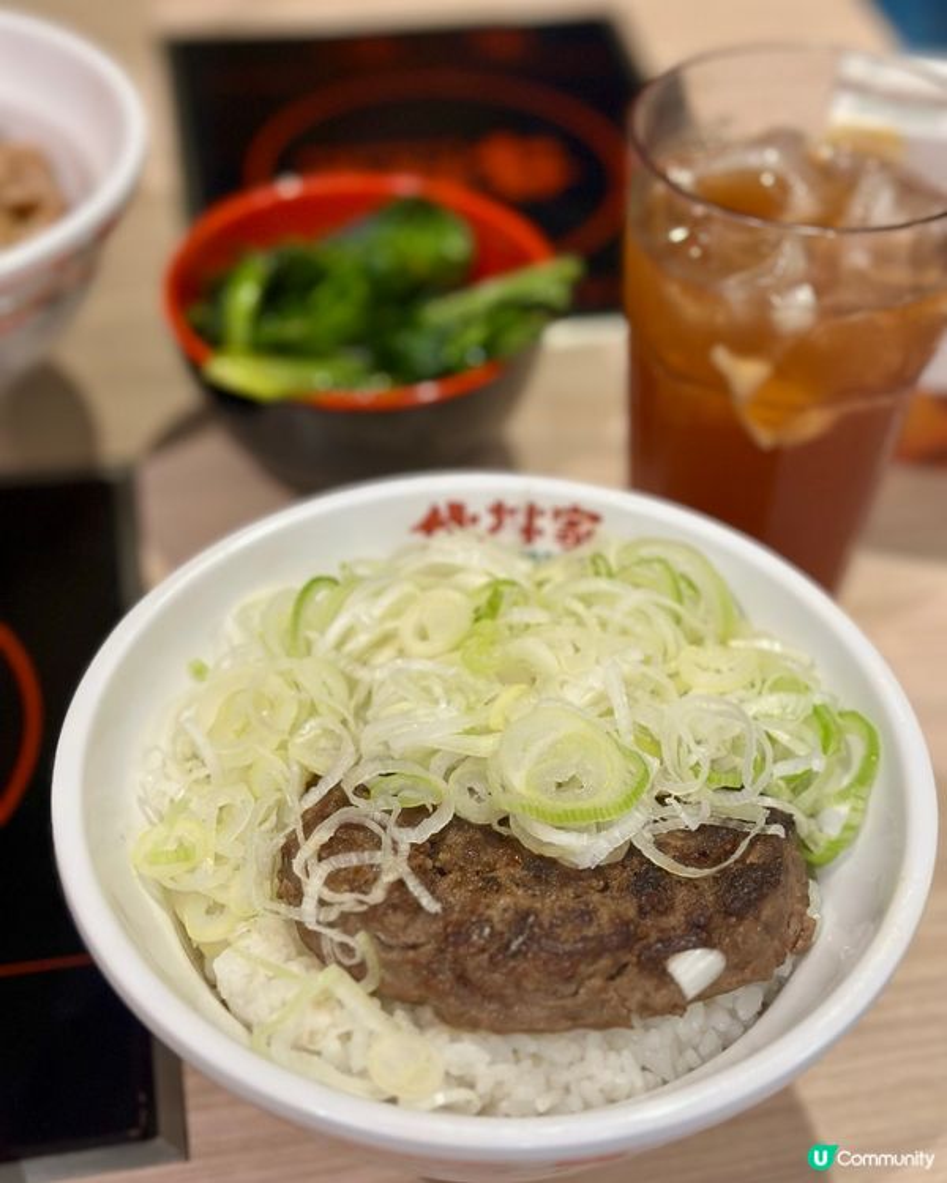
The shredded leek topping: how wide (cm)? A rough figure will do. 14
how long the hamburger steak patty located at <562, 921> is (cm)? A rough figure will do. 10
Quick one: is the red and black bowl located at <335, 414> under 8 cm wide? no
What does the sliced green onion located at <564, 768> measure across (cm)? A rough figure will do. 3
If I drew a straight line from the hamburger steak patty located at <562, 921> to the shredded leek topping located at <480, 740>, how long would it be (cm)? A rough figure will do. 4
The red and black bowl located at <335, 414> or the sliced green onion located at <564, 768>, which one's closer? sliced green onion
